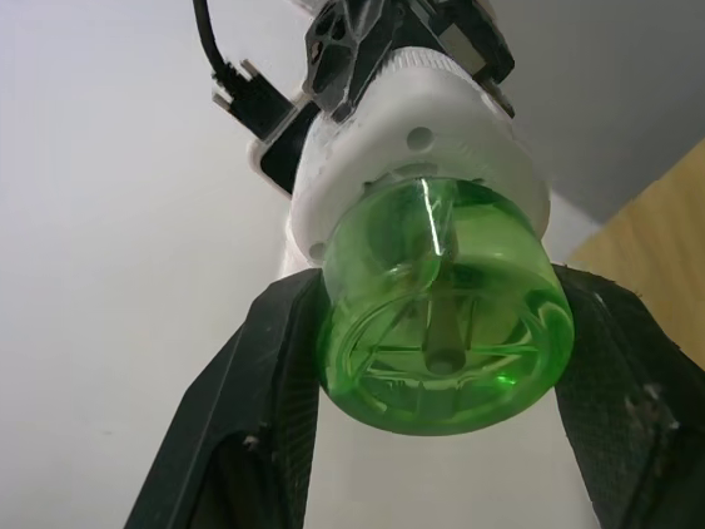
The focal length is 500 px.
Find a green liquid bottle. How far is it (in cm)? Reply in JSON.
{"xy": [446, 335], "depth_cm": 7.7}
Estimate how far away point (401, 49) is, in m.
0.117
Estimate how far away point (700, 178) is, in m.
0.461
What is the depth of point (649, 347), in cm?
6.7
